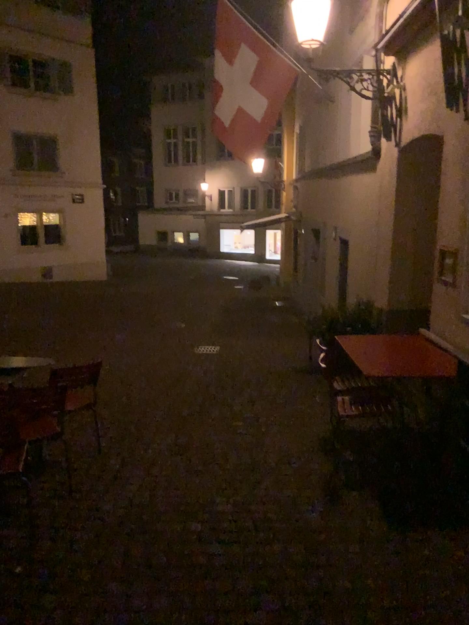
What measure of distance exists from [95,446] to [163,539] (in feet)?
4.94

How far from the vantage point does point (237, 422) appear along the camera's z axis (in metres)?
4.64

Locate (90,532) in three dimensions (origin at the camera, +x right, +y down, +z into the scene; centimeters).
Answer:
(-79, 125, 287)

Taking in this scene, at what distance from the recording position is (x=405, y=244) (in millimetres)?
4891

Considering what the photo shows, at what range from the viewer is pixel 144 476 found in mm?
3568

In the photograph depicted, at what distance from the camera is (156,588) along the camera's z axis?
237 centimetres

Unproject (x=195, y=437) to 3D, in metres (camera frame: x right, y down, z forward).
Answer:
(-0.32, 1.09, 4.30)

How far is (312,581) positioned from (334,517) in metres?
0.60

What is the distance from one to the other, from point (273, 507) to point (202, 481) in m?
0.59

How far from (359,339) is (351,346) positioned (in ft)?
0.55

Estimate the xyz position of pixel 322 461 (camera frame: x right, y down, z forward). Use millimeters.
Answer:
(640, 1123, 3740)

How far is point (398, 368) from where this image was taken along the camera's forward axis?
384 centimetres

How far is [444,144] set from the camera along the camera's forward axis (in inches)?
171

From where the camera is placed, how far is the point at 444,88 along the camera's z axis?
3.94 meters

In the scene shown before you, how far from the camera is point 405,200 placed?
483 cm

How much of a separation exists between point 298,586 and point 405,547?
0.66 m

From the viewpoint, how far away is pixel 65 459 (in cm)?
384
